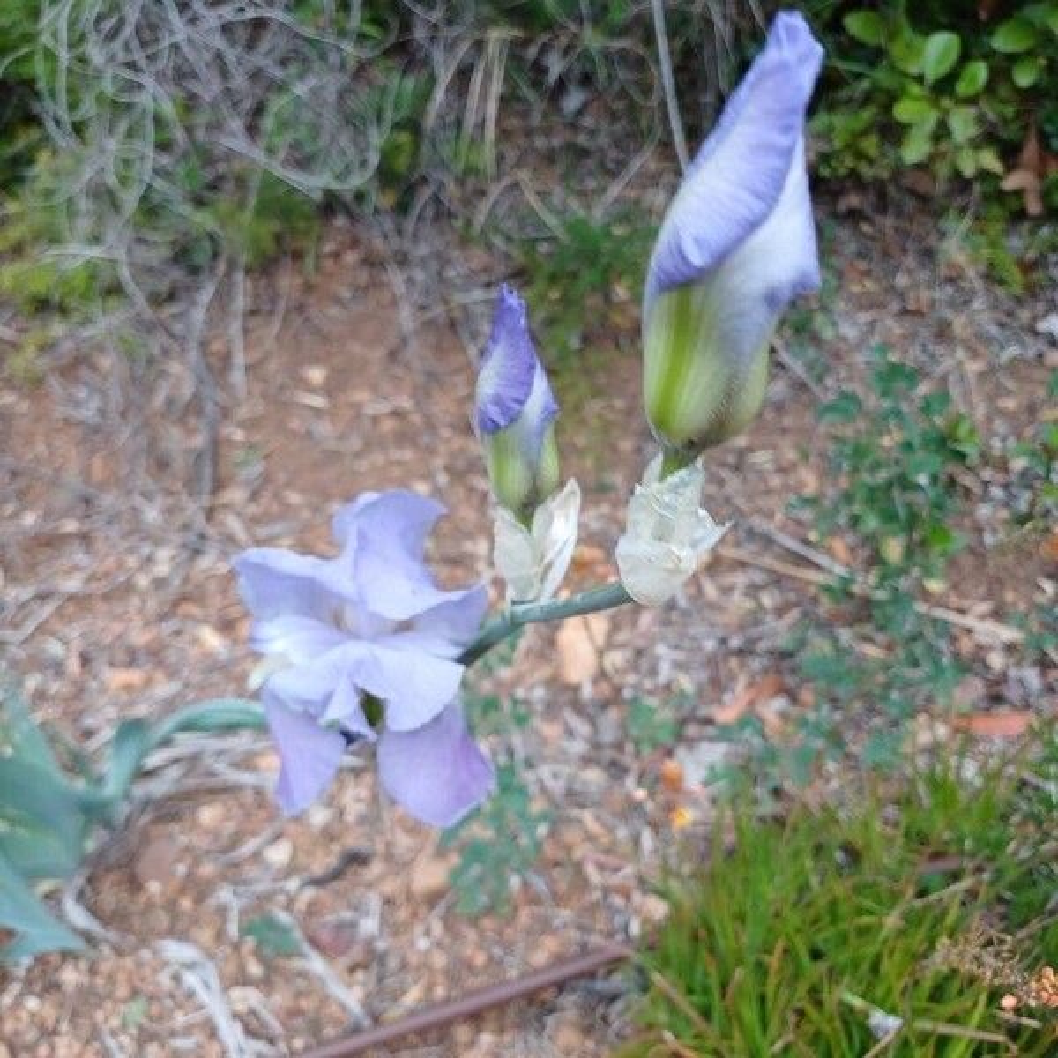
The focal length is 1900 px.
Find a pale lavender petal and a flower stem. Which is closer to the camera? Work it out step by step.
Pale lavender petal: pixel (741, 159), depth ≈ 34.0 cm
Flower stem: pixel (543, 614), depth ≈ 42.3 cm
Comparison: 34.0 < 42.3
Closer to the camera: pale lavender petal
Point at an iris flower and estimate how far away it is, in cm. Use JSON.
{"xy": [732, 251], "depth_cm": 34.7}
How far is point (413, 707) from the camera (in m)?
0.432
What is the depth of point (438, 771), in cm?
45.1
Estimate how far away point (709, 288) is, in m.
0.353
